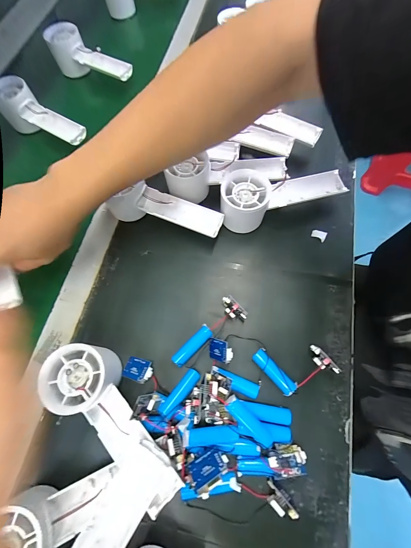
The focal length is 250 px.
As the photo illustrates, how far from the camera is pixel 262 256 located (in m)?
0.314

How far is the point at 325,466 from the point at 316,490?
21mm

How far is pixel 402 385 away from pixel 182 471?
244mm

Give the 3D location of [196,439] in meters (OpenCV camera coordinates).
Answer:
(-0.008, 0.143, 0.216)

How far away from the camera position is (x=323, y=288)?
0.295 m

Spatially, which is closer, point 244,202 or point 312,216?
point 244,202

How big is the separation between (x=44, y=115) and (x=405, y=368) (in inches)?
23.27

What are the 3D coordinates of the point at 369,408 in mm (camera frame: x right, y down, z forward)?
(172, 141, 263)

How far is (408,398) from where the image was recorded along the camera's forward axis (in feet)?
0.842

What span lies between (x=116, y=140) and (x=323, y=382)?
0.312m

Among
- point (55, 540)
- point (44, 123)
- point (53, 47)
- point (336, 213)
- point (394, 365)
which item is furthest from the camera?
point (53, 47)

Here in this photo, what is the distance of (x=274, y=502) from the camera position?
213mm

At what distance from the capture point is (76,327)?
0.942 ft

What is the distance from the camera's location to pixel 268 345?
0.274 m

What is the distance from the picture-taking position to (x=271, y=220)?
1.075ft

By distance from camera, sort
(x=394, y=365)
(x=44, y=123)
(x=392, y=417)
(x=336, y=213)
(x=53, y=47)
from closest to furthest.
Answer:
(x=392, y=417), (x=394, y=365), (x=336, y=213), (x=44, y=123), (x=53, y=47)

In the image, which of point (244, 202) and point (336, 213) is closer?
point (244, 202)

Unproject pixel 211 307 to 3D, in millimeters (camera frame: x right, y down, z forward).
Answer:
(7, 40, 295)

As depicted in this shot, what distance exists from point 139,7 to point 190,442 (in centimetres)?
77.5

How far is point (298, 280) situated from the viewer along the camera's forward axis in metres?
0.302

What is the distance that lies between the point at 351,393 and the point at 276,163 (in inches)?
11.17

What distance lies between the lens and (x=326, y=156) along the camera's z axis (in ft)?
1.153
